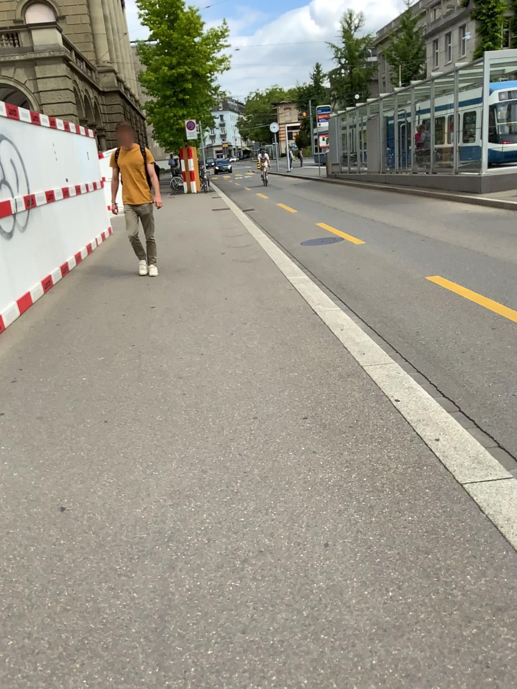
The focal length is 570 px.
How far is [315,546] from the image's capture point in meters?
2.13

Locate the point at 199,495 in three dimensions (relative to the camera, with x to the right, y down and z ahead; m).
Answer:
(-0.26, 0.67, 2.51)

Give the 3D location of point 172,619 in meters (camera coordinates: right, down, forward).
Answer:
(-0.28, 0.89, 1.83)

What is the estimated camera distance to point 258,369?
3.94 m

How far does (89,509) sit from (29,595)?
1.64ft

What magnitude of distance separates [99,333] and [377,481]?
3101 mm

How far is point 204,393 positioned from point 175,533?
1.40 m

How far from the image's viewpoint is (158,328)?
4.96m

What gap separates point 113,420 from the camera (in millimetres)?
3293

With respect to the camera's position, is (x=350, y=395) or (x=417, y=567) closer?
(x=417, y=567)

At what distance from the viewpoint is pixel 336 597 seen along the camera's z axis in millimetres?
1881

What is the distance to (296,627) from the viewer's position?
177 centimetres

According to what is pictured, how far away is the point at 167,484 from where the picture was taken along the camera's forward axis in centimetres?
261

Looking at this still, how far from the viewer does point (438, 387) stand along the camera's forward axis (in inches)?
145

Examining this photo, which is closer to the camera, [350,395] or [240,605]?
[240,605]

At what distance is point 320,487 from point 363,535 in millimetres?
372

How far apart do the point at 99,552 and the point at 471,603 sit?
4.37ft

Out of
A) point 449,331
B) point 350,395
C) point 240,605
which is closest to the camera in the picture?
point 240,605

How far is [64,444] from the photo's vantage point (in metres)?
3.04

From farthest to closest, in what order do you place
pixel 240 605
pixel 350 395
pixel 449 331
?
pixel 449 331 → pixel 350 395 → pixel 240 605

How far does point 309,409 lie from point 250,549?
1248mm

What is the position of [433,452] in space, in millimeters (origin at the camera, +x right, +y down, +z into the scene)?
(836, 527, 2738)
